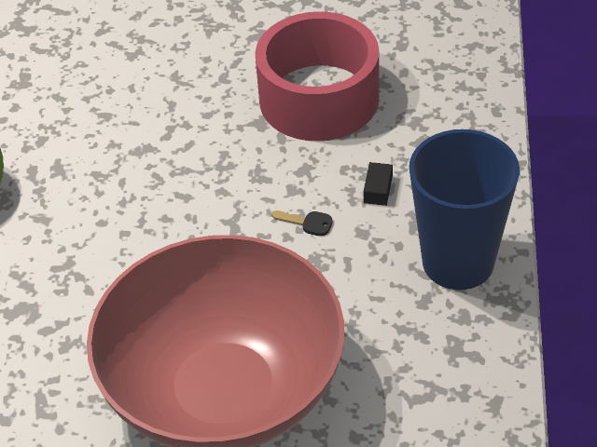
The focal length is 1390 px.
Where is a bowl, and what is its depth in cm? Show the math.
Pixel: (215, 342)
Edge pixels: (87, 340), (343, 340)
Span in the image = 343 - 87 = 256 px
Real span: about 15.7 cm
Depth = focal length * real span / span in the image = 1390 * 15.7 / 256 = 85.2 cm
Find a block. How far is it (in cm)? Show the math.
Pixel: (378, 183)
Edge pixels: (366, 181), (390, 186)
Span in the image = sqrt((390 - 366)^2 + (186 - 181)^2) = 25 px
Real span: about 1.8 cm
Depth = focal length * real span / span in the image = 1390 * 1.8 / 25 = 100.1 cm
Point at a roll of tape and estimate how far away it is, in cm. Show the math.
Pixel: (316, 49)
Edge pixels: (257, 81), (379, 70)
Span in the image = sqrt((379 - 257)^2 + (81 - 70)^2) = 122 px
Real span: about 9.0 cm
Depth = focal length * real span / span in the image = 1390 * 9.0 / 122 = 102.5 cm
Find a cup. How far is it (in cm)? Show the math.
Pixel: (462, 180)
Edge pixels: (458, 130), (480, 283)
Span in the image = sqrt((480 - 458)^2 + (283 - 130)^2) = 155 px
Real span: about 10.7 cm
Depth = focal length * real span / span in the image = 1390 * 10.7 / 155 = 96.0 cm
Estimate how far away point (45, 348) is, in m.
0.917
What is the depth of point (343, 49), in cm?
107.0
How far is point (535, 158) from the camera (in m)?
2.173
